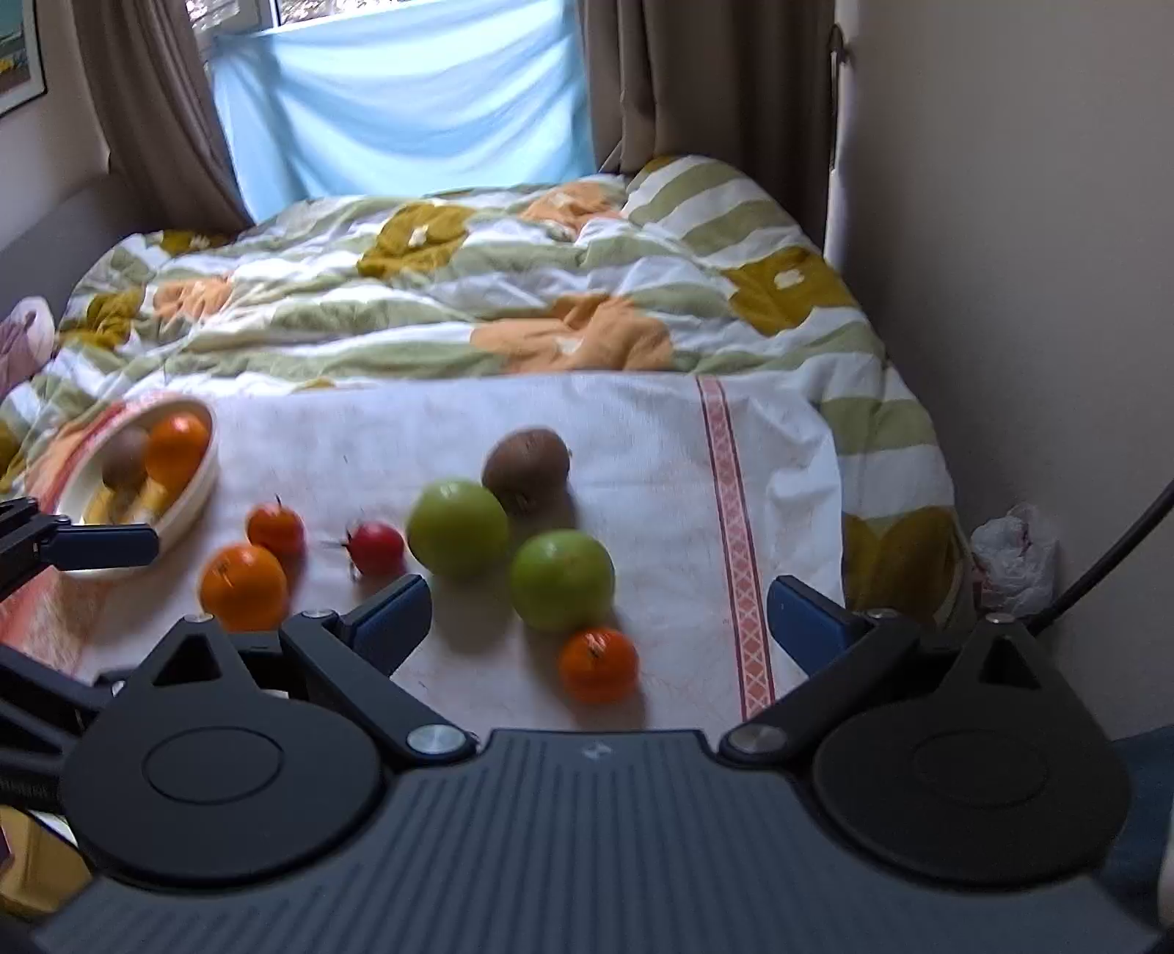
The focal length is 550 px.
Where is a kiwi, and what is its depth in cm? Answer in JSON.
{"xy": [527, 468], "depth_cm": 30.7}
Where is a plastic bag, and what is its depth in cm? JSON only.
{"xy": [1012, 548], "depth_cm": 55.5}
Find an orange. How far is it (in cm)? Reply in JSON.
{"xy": [242, 581], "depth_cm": 25.3}
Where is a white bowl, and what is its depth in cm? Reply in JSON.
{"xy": [169, 521], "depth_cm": 29.5}
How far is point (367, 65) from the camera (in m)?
1.166
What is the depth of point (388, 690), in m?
0.068
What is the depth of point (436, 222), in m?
0.972
